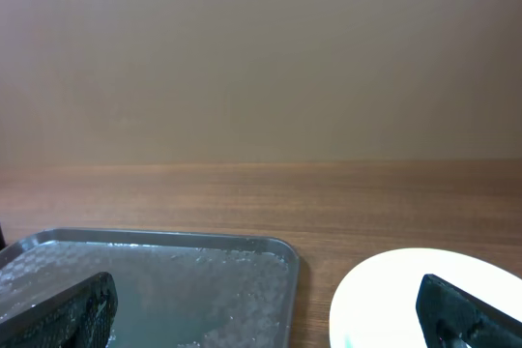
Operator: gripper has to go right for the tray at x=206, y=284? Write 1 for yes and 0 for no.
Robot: 0
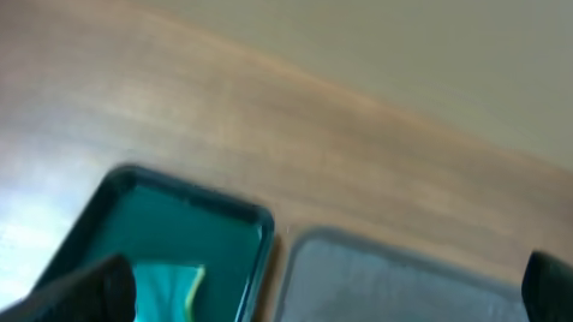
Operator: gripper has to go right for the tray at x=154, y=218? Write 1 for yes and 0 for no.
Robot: 0
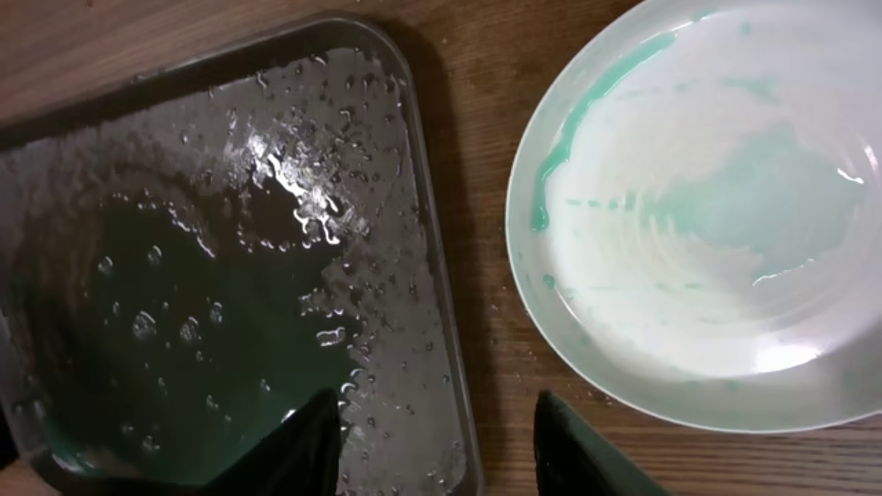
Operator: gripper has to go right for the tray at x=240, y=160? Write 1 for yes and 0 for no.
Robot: 0
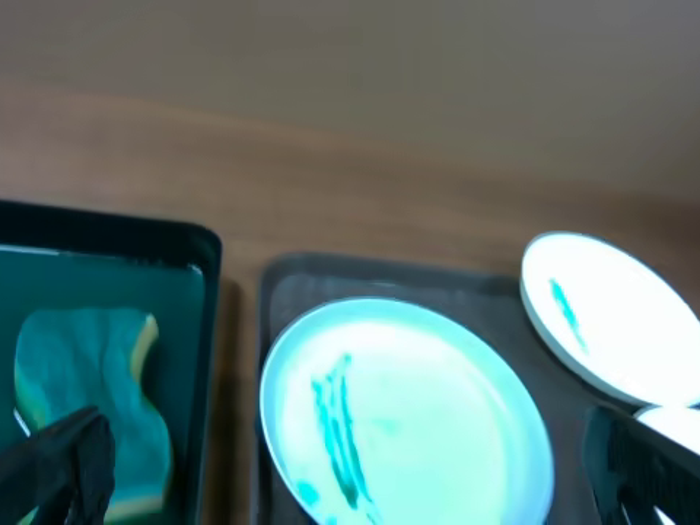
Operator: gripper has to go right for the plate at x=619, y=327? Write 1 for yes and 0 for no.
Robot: 1
